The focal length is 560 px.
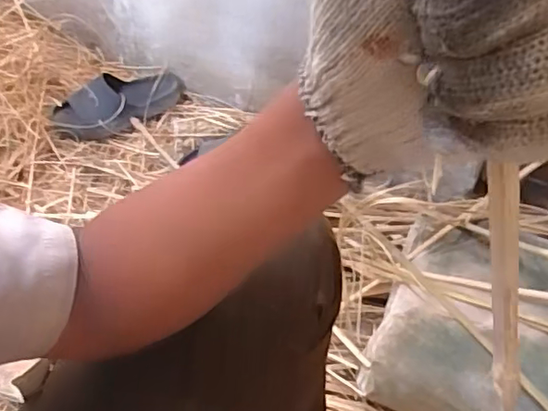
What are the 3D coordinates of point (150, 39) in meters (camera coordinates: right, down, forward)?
(-0.262, -0.346, 1.182)

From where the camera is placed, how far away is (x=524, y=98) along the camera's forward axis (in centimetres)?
16.3

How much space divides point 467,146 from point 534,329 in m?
0.649

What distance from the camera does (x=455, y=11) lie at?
157 millimetres

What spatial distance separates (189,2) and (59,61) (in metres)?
0.381

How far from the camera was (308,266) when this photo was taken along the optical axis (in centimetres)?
39.3

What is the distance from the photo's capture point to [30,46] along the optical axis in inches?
44.82

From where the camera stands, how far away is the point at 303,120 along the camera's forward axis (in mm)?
244

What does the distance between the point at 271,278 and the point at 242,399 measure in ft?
0.355

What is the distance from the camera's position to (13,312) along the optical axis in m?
0.292

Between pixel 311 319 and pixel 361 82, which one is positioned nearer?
pixel 361 82

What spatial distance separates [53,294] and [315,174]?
6.56 inches

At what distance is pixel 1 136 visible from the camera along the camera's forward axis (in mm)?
1059

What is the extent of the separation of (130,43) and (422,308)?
844 millimetres

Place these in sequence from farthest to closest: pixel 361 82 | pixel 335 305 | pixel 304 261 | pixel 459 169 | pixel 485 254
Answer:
pixel 459 169 → pixel 485 254 → pixel 335 305 → pixel 304 261 → pixel 361 82

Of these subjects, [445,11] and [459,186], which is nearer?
[445,11]

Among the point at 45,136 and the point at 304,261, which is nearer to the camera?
the point at 304,261

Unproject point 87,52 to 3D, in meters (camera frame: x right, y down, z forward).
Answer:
(-0.431, -0.351, 1.278)

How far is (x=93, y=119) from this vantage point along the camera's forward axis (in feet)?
3.628

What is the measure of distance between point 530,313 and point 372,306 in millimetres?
222

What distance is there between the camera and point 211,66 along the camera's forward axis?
1149 millimetres

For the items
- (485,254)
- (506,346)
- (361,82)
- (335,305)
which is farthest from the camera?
(485,254)

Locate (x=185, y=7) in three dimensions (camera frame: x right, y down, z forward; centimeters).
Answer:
(-17.1, -37.4, 108.5)
